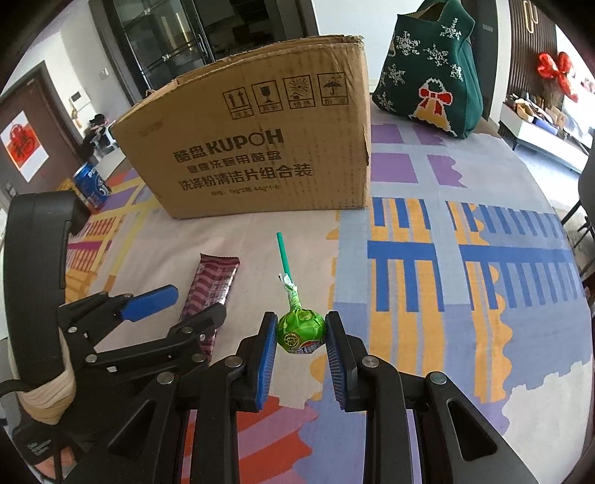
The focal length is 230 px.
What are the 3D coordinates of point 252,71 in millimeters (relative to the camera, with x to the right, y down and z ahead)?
(-30, -115, 106)

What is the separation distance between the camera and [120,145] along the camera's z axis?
153mm

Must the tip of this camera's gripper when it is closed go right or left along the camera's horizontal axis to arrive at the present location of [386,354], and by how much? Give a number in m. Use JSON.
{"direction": "right", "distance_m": 0.058}

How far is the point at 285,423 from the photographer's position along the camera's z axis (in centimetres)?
12.6

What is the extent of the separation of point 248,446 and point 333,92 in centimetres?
24.3

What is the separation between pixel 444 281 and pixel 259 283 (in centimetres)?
15.3

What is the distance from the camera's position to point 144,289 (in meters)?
0.21

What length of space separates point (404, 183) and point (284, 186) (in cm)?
13.1

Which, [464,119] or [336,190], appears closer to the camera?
[336,190]

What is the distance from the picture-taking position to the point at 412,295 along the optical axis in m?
0.16

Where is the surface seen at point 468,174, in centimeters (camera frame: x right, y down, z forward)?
(20.8, -10.1, 21.5)

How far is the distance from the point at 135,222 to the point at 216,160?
0.23 meters

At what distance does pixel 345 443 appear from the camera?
0.364 feet

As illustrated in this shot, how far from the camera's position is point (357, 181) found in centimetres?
17.9

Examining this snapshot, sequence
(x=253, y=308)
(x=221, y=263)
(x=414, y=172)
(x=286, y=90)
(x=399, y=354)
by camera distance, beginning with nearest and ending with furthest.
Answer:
(x=286, y=90), (x=399, y=354), (x=253, y=308), (x=221, y=263), (x=414, y=172)

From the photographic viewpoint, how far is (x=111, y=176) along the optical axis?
18.95 inches

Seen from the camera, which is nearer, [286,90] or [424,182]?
[286,90]

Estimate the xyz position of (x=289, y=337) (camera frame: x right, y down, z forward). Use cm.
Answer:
(-0.6, 3.8, 10.4)

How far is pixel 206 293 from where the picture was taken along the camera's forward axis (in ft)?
0.60

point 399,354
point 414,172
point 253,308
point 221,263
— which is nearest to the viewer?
point 399,354

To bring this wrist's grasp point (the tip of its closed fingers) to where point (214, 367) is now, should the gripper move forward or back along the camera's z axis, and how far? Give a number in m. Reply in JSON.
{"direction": "back", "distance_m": 0.058}

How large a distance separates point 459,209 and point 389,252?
100mm

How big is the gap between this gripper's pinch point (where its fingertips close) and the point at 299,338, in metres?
0.03

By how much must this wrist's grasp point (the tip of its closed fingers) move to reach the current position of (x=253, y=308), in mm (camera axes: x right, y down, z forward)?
(-39, 5, 49)

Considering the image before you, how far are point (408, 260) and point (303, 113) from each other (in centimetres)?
13.8

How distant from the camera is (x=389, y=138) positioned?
275 millimetres

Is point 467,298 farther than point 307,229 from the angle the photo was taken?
No
